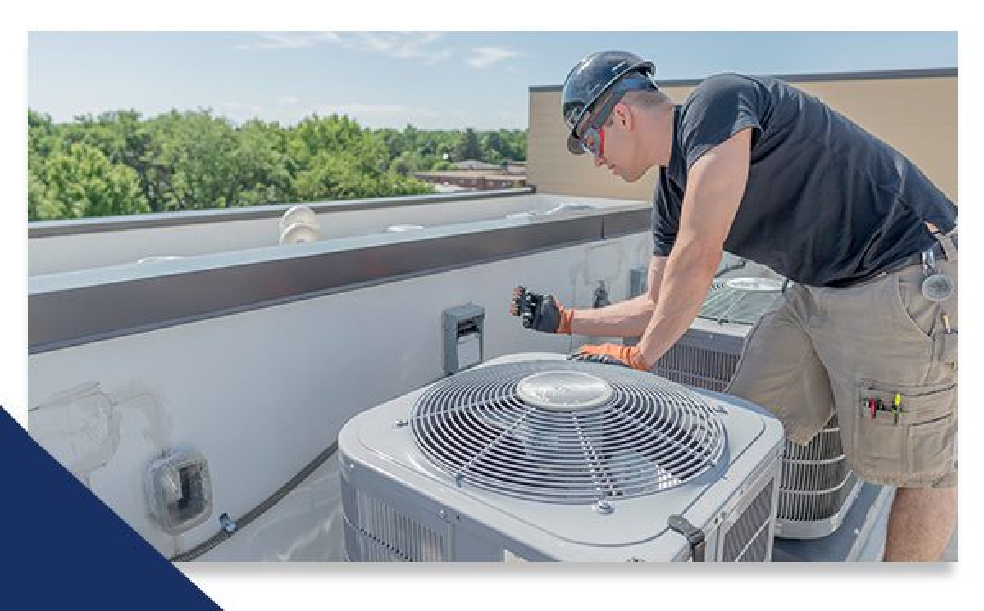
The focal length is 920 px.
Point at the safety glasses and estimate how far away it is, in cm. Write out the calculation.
Position in the image: (599, 125)
Opposite edges: (587, 151), (615, 90)
Size in the image = sqrt((615 - 587)**2 + (151 - 90)**2) = 67 px
Actual size ~ 15.6 cm
Distance from the camera = focal length * actual size / size in the image = 920 * 15.6 / 67 = 214.2 cm
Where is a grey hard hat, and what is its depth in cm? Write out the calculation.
Position in the image: (601, 84)
Opposite edges: (564, 115), (638, 56)
Size in the image = sqrt((638 - 564)**2 + (115 - 56)**2) = 95 px
Actual size ~ 21.7 cm
Distance from the camera = focal length * actual size / size in the image = 920 * 21.7 / 95 = 210.1 cm
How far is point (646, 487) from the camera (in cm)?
170.4
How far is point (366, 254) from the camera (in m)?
2.300
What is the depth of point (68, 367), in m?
1.826
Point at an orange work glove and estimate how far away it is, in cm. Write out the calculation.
Position in the image: (612, 356)
Opposite edges: (568, 356), (645, 359)
Size in the image = sqrt((645 - 568)**2 + (359 - 356)**2) = 77 px
Actual size ~ 18.4 cm
Distance from the camera = focal length * actual size / size in the image = 920 * 18.4 / 77 = 219.8 cm
